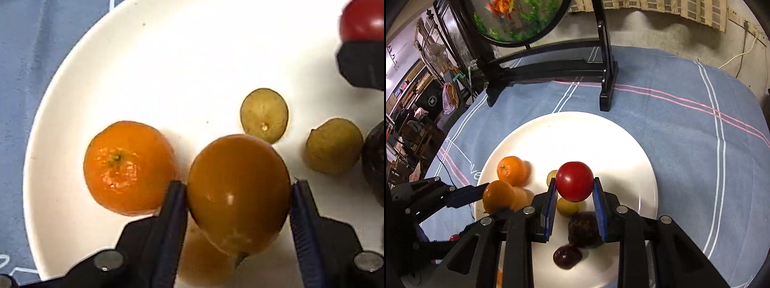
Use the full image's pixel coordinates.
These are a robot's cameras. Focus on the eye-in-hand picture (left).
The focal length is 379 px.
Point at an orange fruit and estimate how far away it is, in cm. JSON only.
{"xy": [238, 192], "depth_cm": 10.6}
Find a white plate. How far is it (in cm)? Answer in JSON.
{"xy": [114, 48], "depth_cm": 21.4}
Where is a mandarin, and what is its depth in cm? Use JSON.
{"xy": [129, 168], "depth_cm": 15.9}
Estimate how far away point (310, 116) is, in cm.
20.6
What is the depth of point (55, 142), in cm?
18.3
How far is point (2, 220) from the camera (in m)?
0.18
